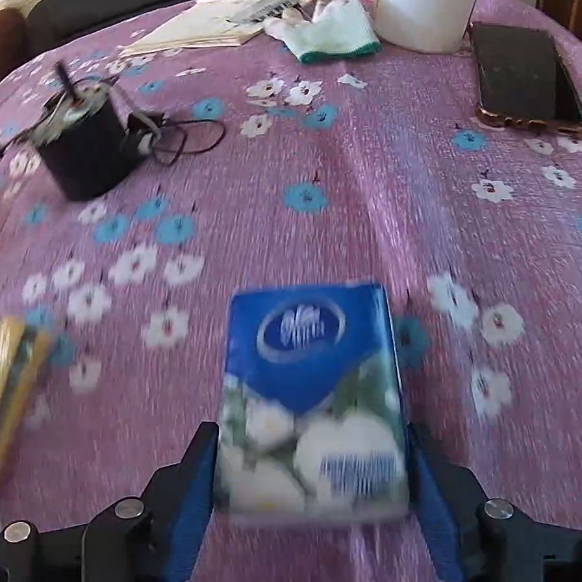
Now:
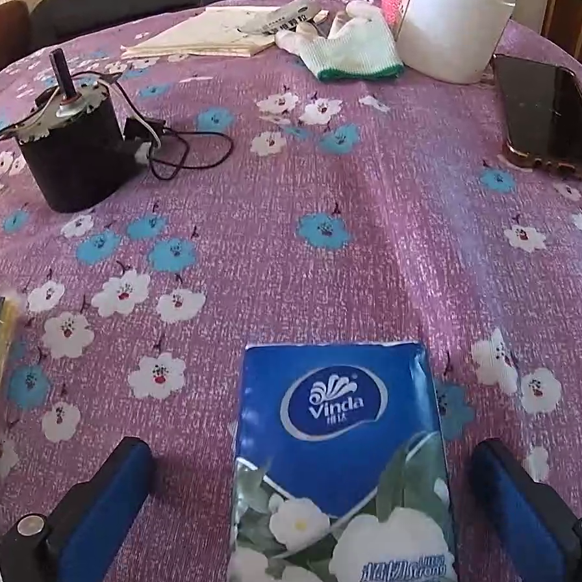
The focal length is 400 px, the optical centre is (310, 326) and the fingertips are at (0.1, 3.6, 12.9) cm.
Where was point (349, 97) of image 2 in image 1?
[329, 76]
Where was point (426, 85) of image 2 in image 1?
[404, 58]
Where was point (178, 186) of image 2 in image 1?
[178, 170]
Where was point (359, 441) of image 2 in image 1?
[319, 357]
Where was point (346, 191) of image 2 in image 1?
[325, 162]
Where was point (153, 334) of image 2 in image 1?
[161, 295]
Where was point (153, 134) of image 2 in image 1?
[153, 127]
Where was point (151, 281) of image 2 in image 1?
[158, 252]
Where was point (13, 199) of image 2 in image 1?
[31, 196]
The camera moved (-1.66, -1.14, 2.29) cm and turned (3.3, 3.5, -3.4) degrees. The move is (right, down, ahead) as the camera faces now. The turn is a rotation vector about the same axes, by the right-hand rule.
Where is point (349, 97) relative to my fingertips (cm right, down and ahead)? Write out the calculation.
In image 1: (329, 76)
Lens distortion: significant, but it mostly cancels in the depth
With the camera's turn undone = (329, 76) rotated by (-3.3, -3.5, 3.4) degrees = (318, 108)
Parallax in x = 318 - 349 = -31 px
Pixels from centre = 318 - 310 = 8 px
Depth = (focal length * move right - pixels from centre * move ahead) / parallax = (400 * (-1.66) - 8 * 2.29) / (-31) = (-664 - 18.32) / (-31) = -682.32 / (-31) = 22.0 cm
Right of the camera: about 2.5 cm
Down from the camera: about -14.4 cm
Offset = (right, down, depth) - fingertips = (2.5, -14.4, 22.0) - (0.1, 3.6, 12.9) = (2.4, -18.0, 9.1) cm
Would closing now pinch that exact spot? no
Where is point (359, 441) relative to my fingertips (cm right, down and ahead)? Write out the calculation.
In image 1: (319, 357)
Lens distortion: small
With the camera's turn undone = (319, 357) rotated by (-3.3, -3.5, 3.4) degrees = (292, 380)
Parallax in x = 292 - 359 = -67 px
Pixels from centre = 292 - 310 = -18 px
Depth = (focal length * move right - pixels from centre * move ahead) / parallax = (400 * (-1.66) - (-18) * 2.29) / (-67) = (-664 - (-41.22)) / (-67) = -622.78 / (-67) = 9.3 cm
Right of the camera = (x - centre x) * depth / focal length = (359 - 310) * 9.3 / 400 = 1.1 cm
Down from the camera = (y - centre y) * depth / focal length = (441 - 326) * 9.3 / 400 = 2.7 cm
Offset = (right, down, depth) - fingertips = (1.1, 2.7, 9.3) - (0.1, 3.6, 12.9) = (1.0, -0.9, -3.6) cm
Would closing now pinch that exact spot? maybe
